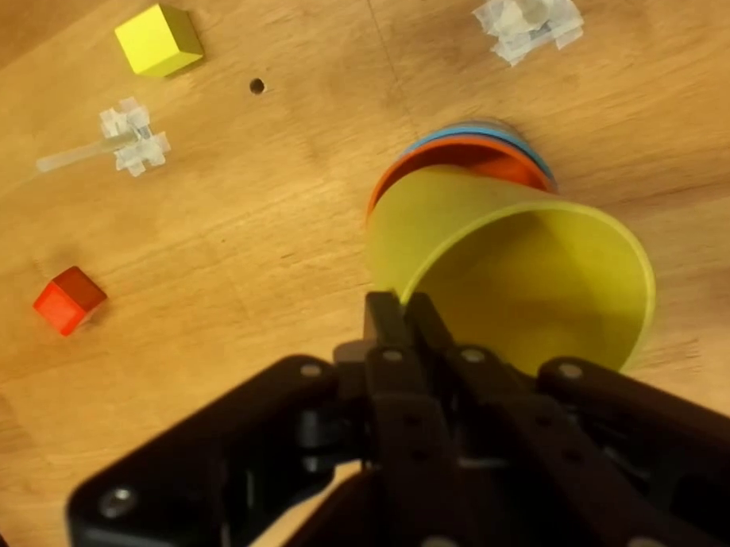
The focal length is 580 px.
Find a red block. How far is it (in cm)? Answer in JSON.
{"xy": [71, 301], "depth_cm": 44.3}
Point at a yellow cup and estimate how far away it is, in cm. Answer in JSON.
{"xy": [534, 293], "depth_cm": 21.8}
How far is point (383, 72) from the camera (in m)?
0.327
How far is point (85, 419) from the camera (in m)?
0.539
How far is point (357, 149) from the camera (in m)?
0.350
